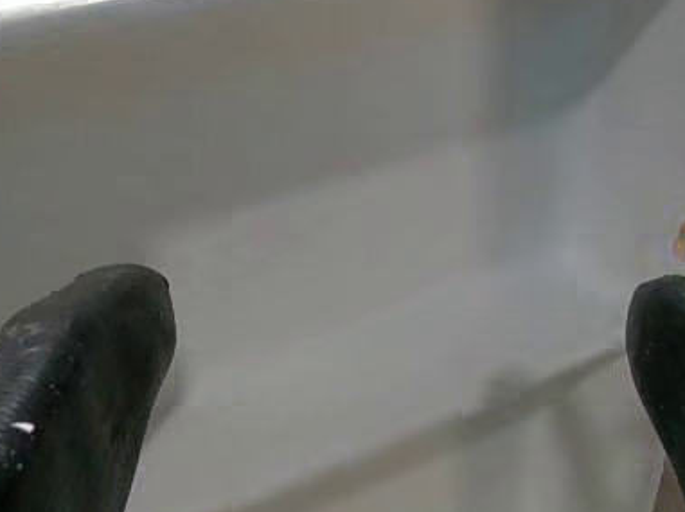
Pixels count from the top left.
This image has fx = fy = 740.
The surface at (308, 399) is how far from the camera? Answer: 34.8 cm
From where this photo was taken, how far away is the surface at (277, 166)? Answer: 31.6 cm
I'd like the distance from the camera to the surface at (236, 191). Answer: 31.4 cm
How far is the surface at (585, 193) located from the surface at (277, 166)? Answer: 15.7 cm
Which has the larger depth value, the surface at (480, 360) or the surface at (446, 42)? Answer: the surface at (480, 360)
